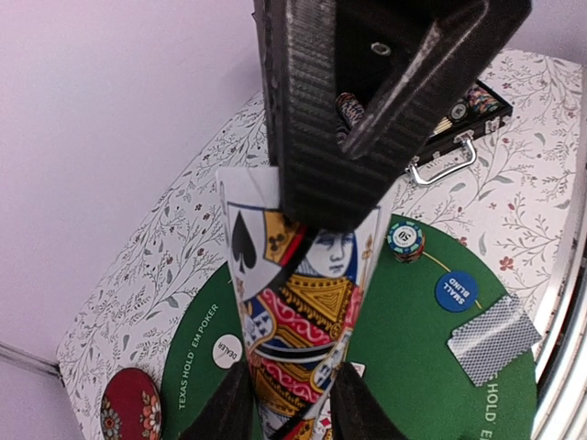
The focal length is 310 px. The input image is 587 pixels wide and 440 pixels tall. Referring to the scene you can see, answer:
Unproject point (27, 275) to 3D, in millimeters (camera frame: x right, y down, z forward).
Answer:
(-544, 123, 479)

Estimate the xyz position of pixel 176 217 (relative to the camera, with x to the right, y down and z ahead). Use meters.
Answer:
(-0.229, 0.003, 0.598)

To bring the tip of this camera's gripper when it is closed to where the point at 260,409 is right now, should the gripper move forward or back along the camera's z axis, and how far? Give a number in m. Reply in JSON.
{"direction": "back", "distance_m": 0.023}

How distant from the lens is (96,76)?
47.7cm

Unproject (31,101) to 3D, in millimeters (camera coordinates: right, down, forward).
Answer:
(-468, -207, 402)

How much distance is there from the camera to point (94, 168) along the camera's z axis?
1.764ft

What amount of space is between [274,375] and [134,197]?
2.131 feet

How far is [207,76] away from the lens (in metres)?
0.645

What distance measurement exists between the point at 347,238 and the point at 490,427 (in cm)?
31.1

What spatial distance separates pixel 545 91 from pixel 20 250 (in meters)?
1.019

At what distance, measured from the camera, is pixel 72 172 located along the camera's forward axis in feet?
1.658

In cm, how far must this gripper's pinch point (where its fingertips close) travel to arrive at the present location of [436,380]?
25.4

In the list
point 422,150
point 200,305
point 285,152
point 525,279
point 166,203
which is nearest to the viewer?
point 285,152

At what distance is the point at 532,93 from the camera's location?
395 millimetres

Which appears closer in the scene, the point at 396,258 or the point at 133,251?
the point at 396,258

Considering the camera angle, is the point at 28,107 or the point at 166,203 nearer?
the point at 28,107

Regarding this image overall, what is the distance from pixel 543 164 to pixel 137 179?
0.734 metres

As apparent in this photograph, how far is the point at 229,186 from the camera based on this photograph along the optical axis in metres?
0.062

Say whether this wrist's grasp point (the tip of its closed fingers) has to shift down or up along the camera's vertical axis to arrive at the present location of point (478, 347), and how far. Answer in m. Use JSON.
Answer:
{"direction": "down", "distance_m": 0.083}

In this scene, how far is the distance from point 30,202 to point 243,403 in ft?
2.057

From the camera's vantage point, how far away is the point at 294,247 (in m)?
0.060

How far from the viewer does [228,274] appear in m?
0.458

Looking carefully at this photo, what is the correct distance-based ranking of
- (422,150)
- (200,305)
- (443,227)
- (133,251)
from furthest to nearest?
(133,251), (200,305), (422,150), (443,227)

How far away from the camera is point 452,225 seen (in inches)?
13.85

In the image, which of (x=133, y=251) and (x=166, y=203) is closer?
(x=133, y=251)

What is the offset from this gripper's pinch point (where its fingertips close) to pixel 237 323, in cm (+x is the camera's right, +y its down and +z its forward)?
(-7.4, 9.4, 31.0)

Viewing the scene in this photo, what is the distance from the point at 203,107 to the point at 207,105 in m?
0.012
